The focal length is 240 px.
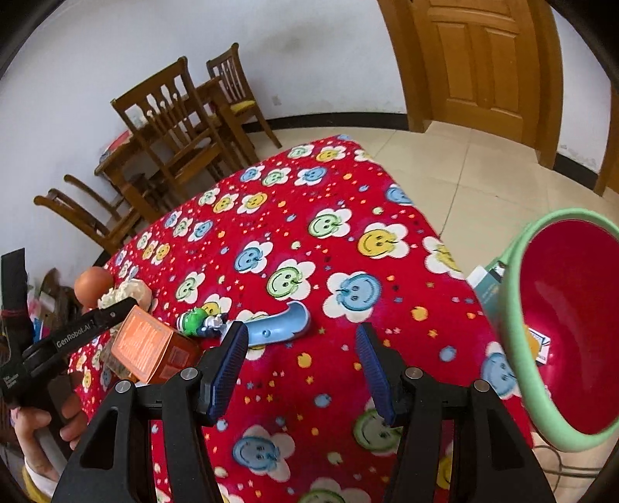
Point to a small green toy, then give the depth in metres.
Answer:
(195,321), 0.163 metres

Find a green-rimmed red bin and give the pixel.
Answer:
(569, 329)

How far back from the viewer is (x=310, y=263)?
0.179 metres

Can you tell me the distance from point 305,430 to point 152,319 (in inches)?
4.82

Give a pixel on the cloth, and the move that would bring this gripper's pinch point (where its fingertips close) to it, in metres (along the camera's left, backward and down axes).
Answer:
(310, 387), offset (-0.002, 0.005, 0.034)

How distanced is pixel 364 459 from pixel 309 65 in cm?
188.1

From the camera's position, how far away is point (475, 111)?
976mm

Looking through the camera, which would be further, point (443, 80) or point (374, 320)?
point (443, 80)

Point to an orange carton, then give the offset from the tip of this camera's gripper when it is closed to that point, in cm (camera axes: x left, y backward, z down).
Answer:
(155, 350), offset (9.9, 0.1, 2.0)

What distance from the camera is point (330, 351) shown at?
134 millimetres

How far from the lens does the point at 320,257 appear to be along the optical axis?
7.05 inches

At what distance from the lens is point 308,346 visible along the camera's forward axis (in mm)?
141

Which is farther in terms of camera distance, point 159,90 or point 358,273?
point 159,90

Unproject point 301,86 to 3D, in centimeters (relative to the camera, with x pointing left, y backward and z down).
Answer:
(1.9, -144.6, -134.3)

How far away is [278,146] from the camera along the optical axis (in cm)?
167.8

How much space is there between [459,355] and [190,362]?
0.177 metres

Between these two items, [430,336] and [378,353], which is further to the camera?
[430,336]

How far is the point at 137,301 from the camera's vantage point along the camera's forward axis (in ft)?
0.663

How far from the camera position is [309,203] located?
0.741 ft

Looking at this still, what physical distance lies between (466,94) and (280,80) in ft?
4.498

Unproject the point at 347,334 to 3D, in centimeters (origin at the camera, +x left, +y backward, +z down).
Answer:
(-2.6, -13.6, 4.2)
